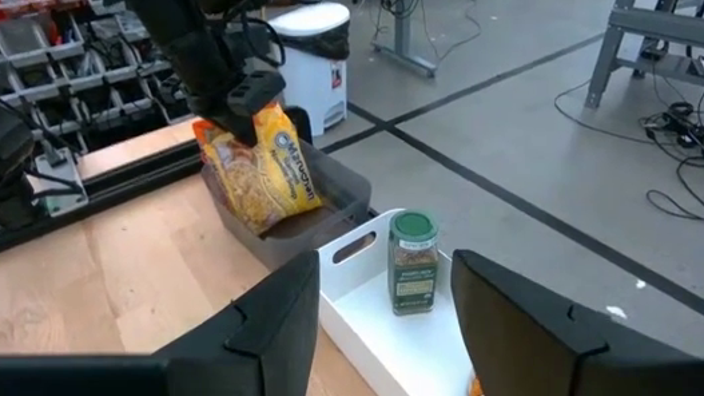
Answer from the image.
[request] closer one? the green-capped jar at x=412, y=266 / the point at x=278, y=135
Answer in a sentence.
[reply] Out of the green-capped jar at x=412, y=266 and the point at x=278, y=135, closest to the camera is the green-capped jar at x=412, y=266.
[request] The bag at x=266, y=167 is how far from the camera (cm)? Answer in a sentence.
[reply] The bag at x=266, y=167 is at a depth of 52.8cm.
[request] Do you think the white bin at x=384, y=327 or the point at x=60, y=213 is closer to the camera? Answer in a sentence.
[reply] Between the white bin at x=384, y=327 and the point at x=60, y=213, the one closer to the camera is the white bin at x=384, y=327.
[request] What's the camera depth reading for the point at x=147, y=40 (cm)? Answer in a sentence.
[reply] The point at x=147, y=40 is at a depth of 203.6cm.
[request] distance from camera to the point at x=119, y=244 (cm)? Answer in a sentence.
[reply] Measured from the camera, the point at x=119, y=244 is 56.2cm away.
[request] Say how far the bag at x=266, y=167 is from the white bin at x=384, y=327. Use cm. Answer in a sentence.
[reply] The actual distance between the bag at x=266, y=167 and the white bin at x=384, y=327 is close to 23.4cm.
